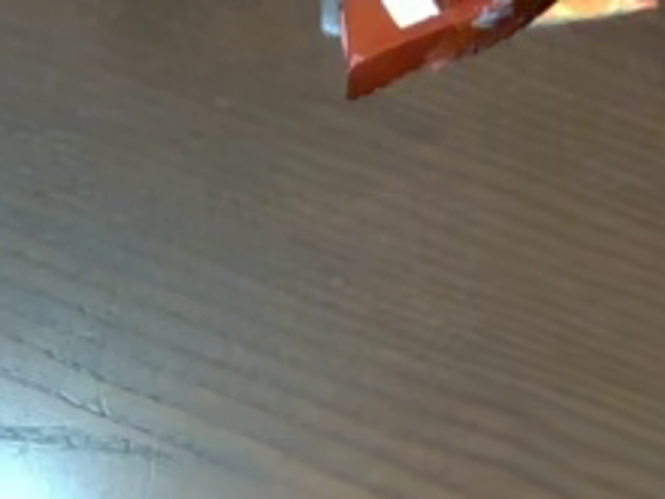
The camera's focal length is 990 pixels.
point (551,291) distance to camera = 29.6 cm
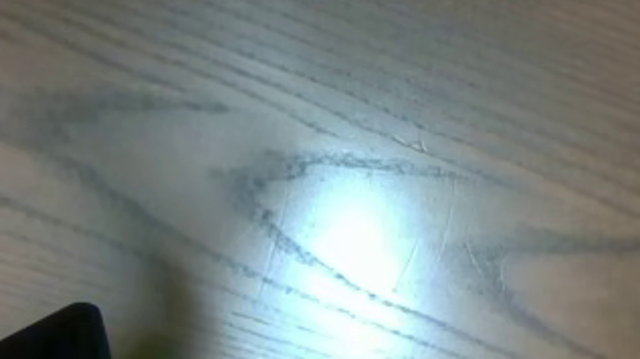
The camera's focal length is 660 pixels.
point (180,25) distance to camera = 26.8 cm
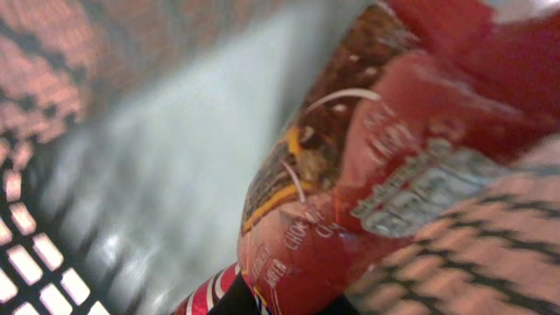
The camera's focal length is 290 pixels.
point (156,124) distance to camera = 26.2 cm
